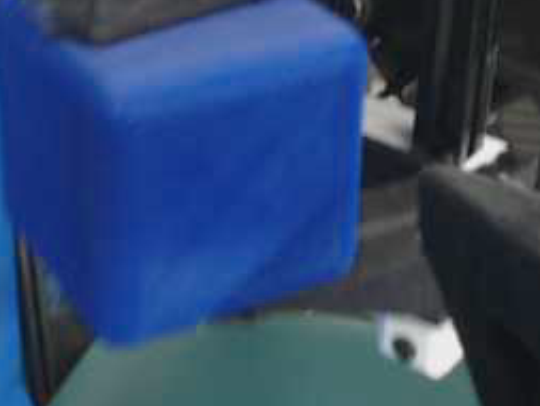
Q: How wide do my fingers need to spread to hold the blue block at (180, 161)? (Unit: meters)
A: 0.05 m
